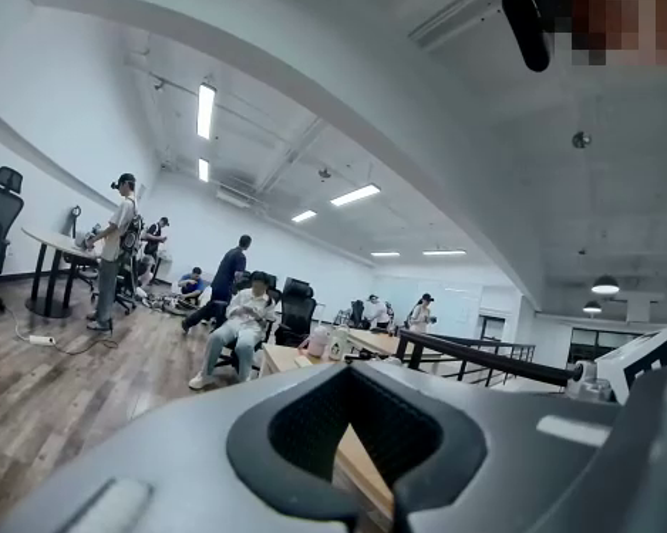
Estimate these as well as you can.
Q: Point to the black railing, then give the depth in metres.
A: <482, 357>, 0.98 m
